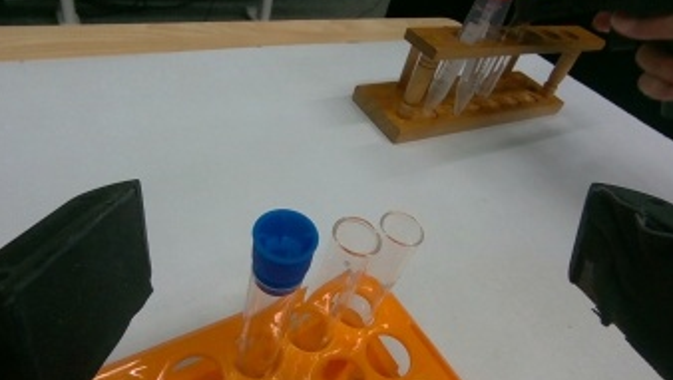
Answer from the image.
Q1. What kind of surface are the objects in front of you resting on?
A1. They are resting on a smooth white tabletop.

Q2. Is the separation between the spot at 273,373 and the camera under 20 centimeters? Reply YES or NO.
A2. YES.

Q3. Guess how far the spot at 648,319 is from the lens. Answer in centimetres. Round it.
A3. 7

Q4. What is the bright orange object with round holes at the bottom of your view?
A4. It is an orange test tube rack.

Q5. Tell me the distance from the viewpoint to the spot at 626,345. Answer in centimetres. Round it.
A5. 27

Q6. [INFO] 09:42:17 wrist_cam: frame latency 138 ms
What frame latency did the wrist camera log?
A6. 138 ms

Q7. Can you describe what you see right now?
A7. Between two dark gripper fingers, I see an orange rack holding a blue-capped tube and two open clear tubes on a white table, with a wooden rack of clear tubes further back and part of a hand at the upper right.

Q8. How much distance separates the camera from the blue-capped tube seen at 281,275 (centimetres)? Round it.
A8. 10

